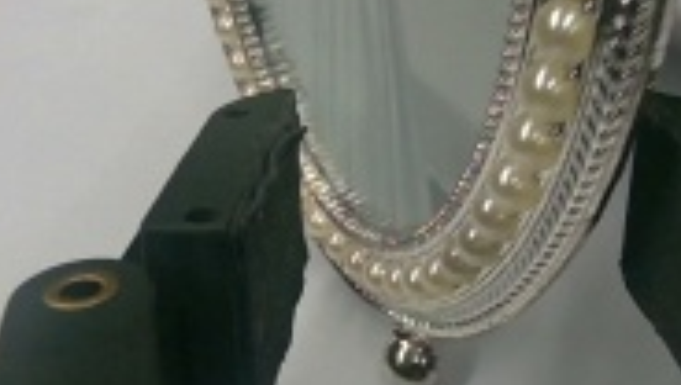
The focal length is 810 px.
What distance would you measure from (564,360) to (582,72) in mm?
87

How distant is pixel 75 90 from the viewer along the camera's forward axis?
0.251m

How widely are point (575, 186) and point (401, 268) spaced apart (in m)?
0.035

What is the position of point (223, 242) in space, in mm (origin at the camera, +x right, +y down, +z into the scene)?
(-11, 5, 79)

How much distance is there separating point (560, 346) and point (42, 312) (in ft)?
0.346

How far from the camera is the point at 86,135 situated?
236 mm

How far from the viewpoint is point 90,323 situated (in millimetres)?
72

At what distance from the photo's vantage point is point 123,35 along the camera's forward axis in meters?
0.262

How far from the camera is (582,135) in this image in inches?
3.19

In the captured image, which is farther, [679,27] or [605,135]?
[679,27]

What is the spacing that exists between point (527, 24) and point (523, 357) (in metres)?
0.090

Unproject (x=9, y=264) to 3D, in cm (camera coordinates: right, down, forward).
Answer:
(-8.4, 1.8, 21.4)

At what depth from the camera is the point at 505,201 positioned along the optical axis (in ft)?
0.297

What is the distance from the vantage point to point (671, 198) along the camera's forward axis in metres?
0.086

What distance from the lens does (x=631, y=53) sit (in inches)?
2.94

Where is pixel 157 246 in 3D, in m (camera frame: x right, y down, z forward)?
(-0.018, 0.005, 0.081)

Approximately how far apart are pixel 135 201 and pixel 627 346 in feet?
0.420

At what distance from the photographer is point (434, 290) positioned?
10.6 cm

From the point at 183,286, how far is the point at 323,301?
97 millimetres
